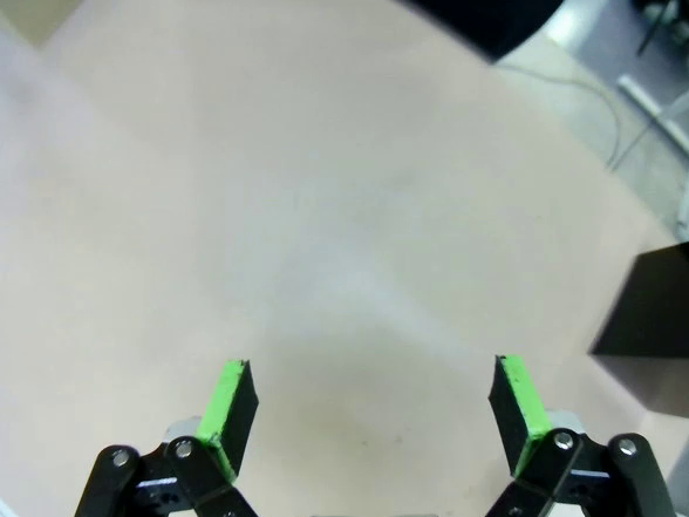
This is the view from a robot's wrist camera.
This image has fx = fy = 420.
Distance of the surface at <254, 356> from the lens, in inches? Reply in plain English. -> The range from the camera to the surface at <254, 356> is 12.0 in.
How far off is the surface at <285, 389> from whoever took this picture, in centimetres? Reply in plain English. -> In this image, the depth of the surface at <285, 389> is roughly 30.3 cm.
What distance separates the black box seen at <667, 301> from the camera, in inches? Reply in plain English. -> The black box seen at <667, 301> appears at a camera distance of 10.4 in.
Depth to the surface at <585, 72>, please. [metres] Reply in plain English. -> The estimated depth of the surface at <585, 72> from the camera is 1.414 m.
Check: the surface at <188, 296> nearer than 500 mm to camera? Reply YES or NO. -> YES.
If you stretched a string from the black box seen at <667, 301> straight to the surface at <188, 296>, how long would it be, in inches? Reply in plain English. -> From the black box seen at <667, 301> to the surface at <188, 296> it is 14.6 in.
